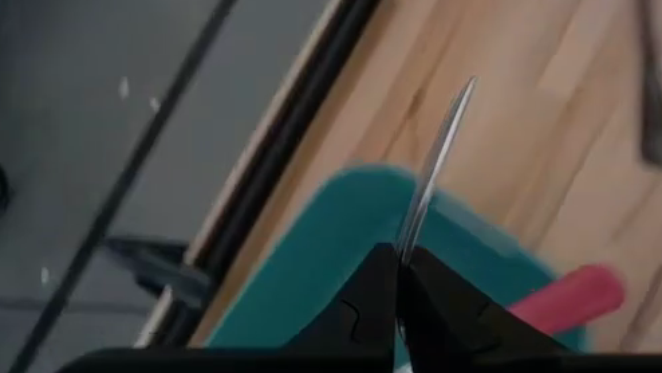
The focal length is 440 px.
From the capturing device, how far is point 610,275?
0.156 metres

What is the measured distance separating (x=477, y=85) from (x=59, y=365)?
1.709 metres

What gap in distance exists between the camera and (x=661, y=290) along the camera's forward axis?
223 mm

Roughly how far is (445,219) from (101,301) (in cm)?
156.0

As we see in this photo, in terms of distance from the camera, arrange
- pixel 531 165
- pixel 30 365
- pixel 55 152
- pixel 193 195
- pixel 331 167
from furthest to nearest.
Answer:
pixel 55 152 > pixel 30 365 > pixel 193 195 > pixel 331 167 > pixel 531 165

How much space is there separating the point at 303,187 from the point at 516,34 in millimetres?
182

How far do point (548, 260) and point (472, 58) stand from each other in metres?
0.143

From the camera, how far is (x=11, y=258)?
1.677 meters

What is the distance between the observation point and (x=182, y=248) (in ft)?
1.160

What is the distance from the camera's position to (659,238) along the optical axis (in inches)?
8.97

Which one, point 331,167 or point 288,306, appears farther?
point 331,167

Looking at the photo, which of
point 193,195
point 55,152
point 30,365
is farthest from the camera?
point 55,152

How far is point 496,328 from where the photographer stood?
2.46 inches

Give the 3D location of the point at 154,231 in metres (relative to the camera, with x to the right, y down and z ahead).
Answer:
(-0.571, 0.147, 1.463)

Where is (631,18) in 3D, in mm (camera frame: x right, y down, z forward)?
(189, -106, 258)

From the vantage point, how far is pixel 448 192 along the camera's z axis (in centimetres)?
27.9

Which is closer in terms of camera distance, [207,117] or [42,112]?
[207,117]

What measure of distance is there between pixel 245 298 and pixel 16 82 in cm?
209.9

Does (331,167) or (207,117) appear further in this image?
(207,117)

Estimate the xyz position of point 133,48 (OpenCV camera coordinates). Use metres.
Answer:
(-0.727, -0.508, 1.670)

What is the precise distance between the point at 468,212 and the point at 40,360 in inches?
70.61

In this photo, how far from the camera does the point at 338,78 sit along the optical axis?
0.329m

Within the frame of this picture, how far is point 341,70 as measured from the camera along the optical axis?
32.8cm
